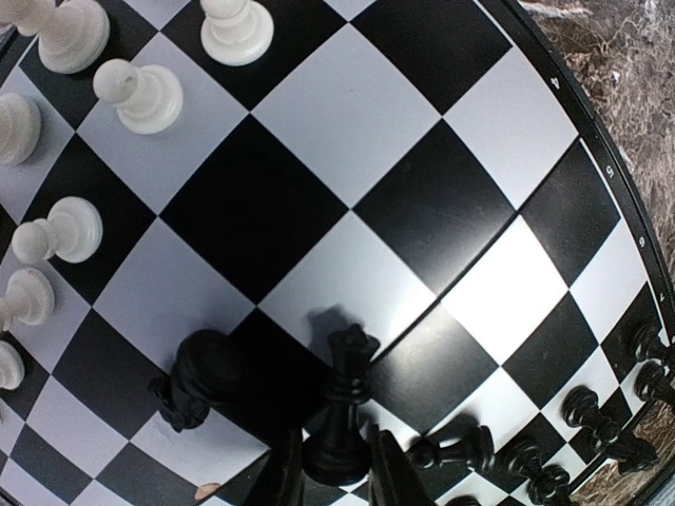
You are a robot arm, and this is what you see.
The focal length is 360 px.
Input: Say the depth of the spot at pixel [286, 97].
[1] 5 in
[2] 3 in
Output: 2
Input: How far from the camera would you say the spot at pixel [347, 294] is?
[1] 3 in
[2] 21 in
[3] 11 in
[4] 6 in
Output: 1
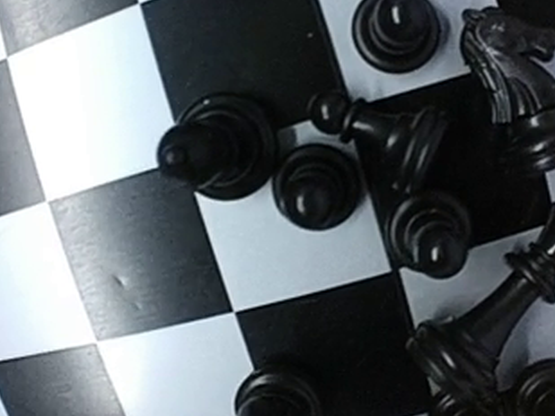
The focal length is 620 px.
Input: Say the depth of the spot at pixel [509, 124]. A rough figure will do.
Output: 4 in
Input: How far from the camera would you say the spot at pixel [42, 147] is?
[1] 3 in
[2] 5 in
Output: 2
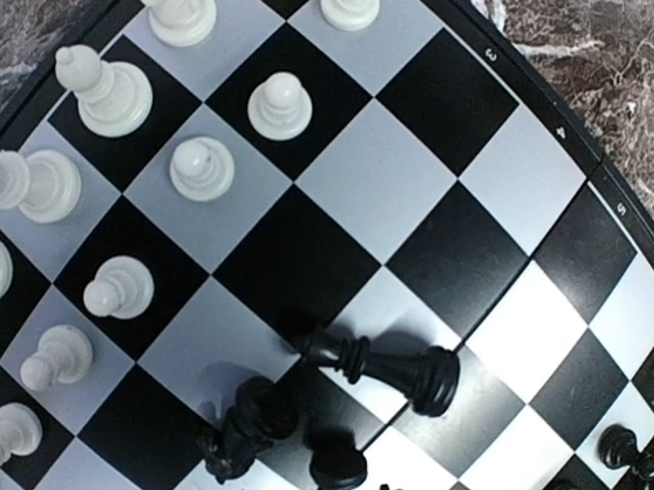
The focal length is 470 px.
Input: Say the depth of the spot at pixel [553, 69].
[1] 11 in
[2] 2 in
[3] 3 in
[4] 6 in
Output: 4
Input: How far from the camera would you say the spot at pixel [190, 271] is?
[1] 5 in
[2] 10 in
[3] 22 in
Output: 1
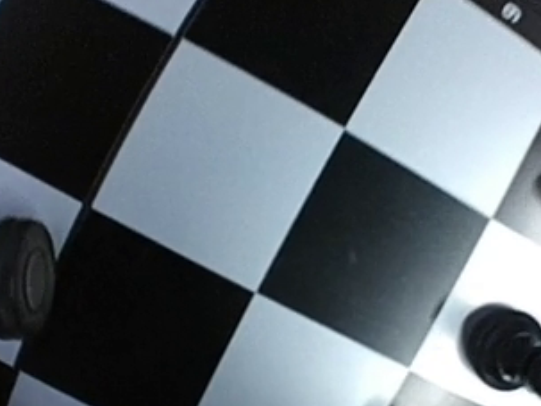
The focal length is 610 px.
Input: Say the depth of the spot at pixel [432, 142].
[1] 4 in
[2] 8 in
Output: 1
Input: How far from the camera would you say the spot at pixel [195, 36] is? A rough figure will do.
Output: 4 in
